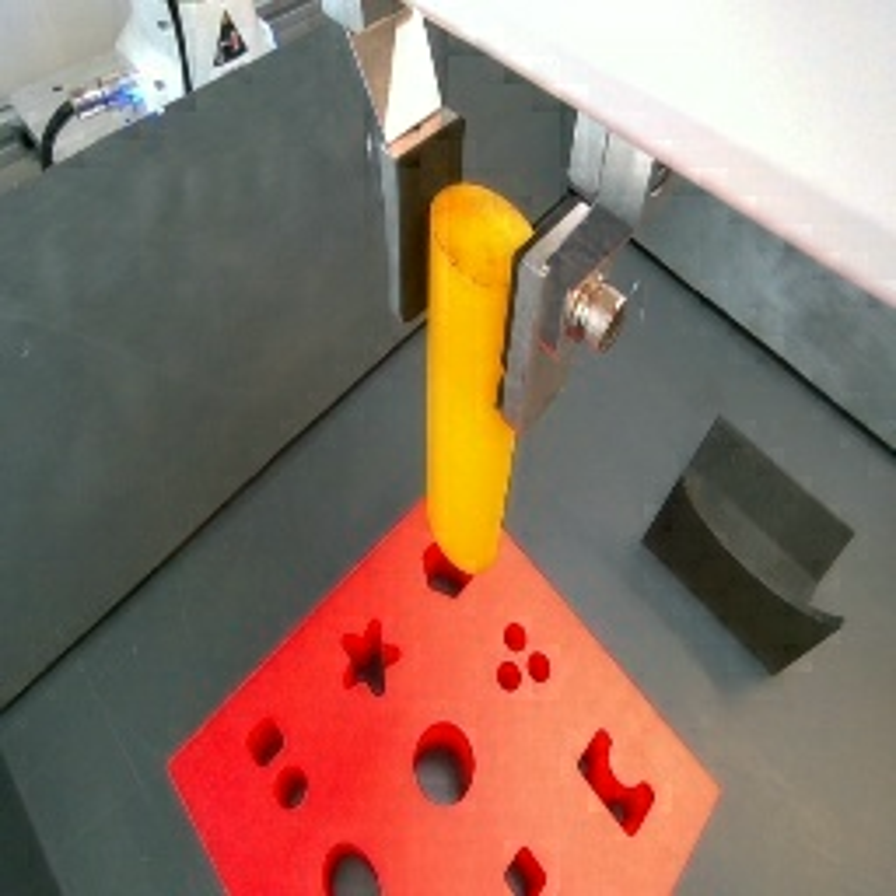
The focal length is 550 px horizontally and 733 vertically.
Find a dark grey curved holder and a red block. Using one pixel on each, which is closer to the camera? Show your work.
Dark grey curved holder: at (747, 533), depth ≈ 45.2 cm
Red block: at (449, 736), depth ≈ 34.2 cm
Comparison: 34.2 < 45.2
Closer to the camera: red block
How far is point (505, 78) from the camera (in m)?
0.61
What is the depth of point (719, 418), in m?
0.47
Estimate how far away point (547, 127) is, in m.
0.62
